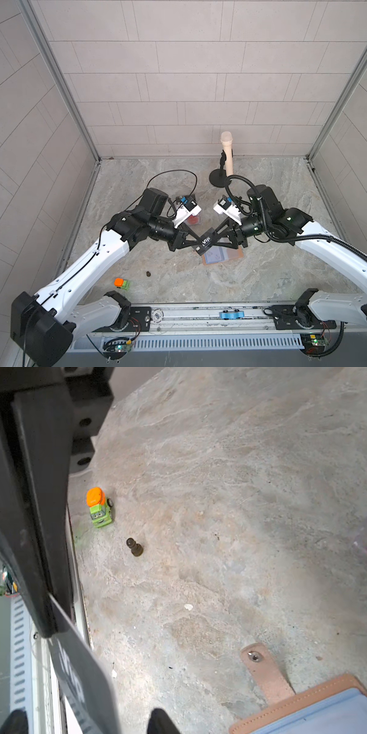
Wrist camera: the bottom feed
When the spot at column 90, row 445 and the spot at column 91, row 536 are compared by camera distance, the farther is the spot at column 91, row 536.
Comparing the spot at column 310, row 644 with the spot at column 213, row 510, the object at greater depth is the spot at column 213, row 510.
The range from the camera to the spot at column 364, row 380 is forty-two centimetres.
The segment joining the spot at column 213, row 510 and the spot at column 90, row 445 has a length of twenty-seven centimetres.
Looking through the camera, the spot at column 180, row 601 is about thirty-seven centimetres away.
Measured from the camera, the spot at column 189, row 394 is fifty-two centimetres away.
